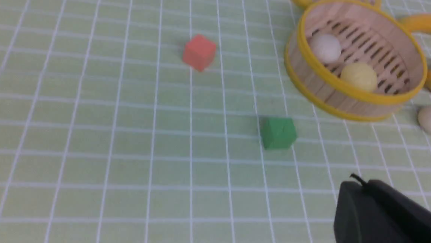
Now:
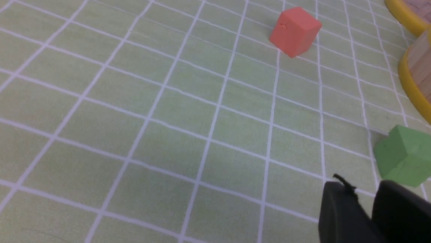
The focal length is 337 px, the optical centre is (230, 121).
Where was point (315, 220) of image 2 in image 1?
[223, 191]
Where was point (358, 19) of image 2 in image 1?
[253, 10]
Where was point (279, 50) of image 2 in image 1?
[191, 68]
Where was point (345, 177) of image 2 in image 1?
[241, 156]
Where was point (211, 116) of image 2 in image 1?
[150, 141]
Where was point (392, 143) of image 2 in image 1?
[267, 129]
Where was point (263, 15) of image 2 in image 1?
[175, 37]
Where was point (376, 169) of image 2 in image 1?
[262, 144]
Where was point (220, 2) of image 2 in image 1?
[139, 36]
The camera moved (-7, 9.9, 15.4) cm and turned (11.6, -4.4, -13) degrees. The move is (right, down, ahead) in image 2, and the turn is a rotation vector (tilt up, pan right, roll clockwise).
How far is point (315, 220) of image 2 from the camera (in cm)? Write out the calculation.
Match in image 1: (223, 191)
Lens distortion: small
Corrected for the turn = (223, 191) rotated by (-11.6, 4.4, 13) degrees = (224, 265)
Disparity in x = 224 − 315 = -91 px
Pixels from centre = 224 − 230 = -6 px
Depth = (focal length × move right − pixels from centre × move ahead) / disparity = (337 × (-7) − (-6) × 15.4) / (-91) = (-2359 − (-92.4)) / (-91) = -2266.6 / (-91) = 24.9 cm
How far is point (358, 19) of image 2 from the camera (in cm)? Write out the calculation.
Match in image 1: (253, 10)
Lens distortion: small
Corrected for the turn = (253, 10) rotated by (-11.6, 4.4, 13) degrees = (294, 91)
Disparity in y = 91 − 19 = 72 px
Pixels from centre = 91 − 121 = -30 px
Depth = (focal length × move down − pixels from centre × move ahead) / disparity = (337 × 9.9 − (-30) × 15.4) / 72 = (3336.3 − (-462)) / 72 = 3798.3 / 72 = 52.8 cm
